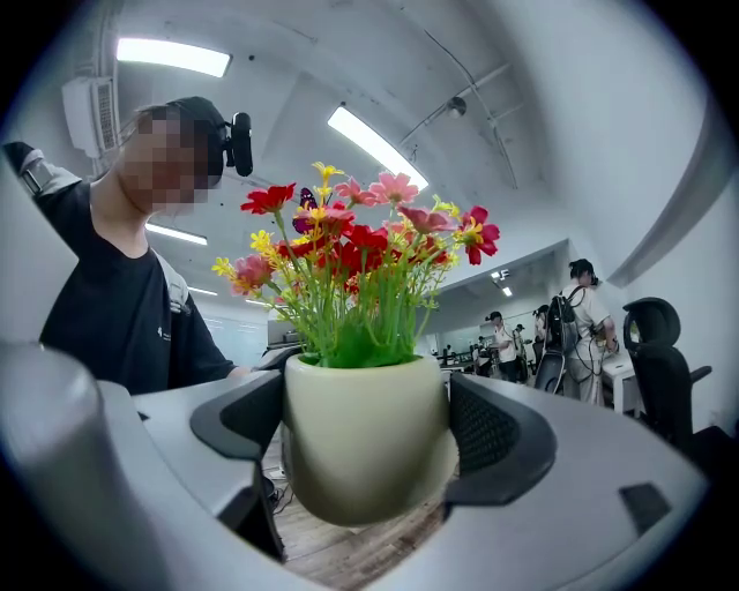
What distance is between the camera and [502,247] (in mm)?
2073

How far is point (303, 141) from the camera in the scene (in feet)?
5.506

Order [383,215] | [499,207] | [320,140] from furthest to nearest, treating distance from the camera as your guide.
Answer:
[383,215] → [499,207] → [320,140]

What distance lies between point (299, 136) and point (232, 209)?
2133 millimetres

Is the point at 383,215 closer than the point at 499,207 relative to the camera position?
No

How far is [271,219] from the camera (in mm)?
3125

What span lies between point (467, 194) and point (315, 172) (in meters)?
2.310

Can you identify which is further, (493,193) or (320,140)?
(493,193)

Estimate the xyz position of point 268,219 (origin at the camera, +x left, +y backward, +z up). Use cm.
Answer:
(194.6, -310.7, 142.0)

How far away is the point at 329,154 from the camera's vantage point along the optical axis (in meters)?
1.875

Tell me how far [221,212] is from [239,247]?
124.9 centimetres

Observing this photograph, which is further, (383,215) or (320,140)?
(383,215)

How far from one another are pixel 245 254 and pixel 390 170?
4.437 m

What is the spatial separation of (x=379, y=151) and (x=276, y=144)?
137.4cm

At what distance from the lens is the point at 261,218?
10.029 ft

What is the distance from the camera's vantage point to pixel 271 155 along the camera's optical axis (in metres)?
1.775

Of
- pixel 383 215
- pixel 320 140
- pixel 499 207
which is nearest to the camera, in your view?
pixel 320 140

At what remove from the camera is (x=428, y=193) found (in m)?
2.348

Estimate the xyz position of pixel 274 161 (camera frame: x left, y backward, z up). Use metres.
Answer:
(1.217, -1.860, 1.733)

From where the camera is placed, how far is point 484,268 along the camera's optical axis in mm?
2271

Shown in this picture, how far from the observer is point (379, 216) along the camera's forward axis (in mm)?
2948

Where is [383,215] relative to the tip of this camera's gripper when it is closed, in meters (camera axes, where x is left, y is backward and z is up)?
(-0.332, -2.813, 1.379)

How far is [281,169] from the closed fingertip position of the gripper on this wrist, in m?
2.804

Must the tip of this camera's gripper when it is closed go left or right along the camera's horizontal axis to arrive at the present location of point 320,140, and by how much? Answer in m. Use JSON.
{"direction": "left", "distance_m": 0.536}

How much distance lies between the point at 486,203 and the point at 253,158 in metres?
3.477

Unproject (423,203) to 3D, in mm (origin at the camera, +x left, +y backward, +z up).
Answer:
(-931, -2569, 1401)
